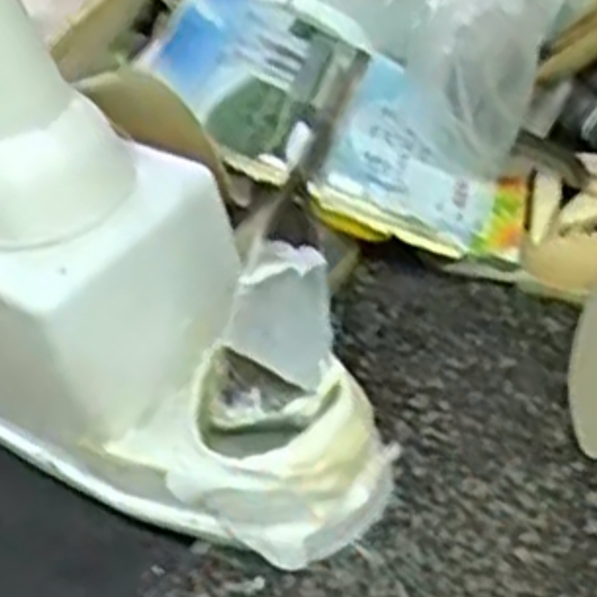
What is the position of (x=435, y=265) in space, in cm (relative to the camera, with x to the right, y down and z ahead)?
(7.0, -1.7, 61.0)

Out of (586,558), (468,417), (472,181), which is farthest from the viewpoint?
(472,181)

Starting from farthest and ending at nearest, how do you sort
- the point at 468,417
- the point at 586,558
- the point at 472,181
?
the point at 472,181 > the point at 468,417 > the point at 586,558

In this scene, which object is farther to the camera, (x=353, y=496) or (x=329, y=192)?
(x=329, y=192)

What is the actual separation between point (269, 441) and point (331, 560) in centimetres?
5.8

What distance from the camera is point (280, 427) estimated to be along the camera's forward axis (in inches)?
20.06

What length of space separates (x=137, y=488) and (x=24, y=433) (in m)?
0.077

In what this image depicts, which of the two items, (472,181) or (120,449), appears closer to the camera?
(120,449)

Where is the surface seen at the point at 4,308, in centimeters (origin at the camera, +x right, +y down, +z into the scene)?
(-11.4, 0.4, 47.3)

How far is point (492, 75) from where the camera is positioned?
57.5cm

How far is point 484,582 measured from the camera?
1.577 ft

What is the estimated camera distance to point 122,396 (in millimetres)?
499

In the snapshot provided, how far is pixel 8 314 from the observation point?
0.475 metres

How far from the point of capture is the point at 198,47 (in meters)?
0.633

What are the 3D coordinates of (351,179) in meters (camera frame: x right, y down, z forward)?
(0.027, -0.060, 0.601)

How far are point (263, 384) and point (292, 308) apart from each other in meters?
0.040

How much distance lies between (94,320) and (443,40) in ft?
0.671

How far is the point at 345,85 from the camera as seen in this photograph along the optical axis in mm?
654

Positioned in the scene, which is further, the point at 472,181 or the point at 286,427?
the point at 472,181

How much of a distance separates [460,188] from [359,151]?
0.056 meters

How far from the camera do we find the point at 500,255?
59.4 centimetres

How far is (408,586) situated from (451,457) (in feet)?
0.225

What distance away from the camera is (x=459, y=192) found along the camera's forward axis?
620 mm
